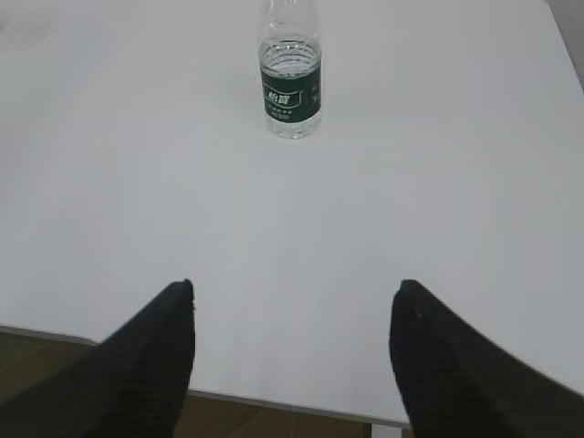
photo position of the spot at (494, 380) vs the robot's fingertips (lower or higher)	lower
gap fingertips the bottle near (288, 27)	315 mm
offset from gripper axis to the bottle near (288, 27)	right by 5 mm; up by 50 mm
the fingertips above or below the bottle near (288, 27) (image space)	below
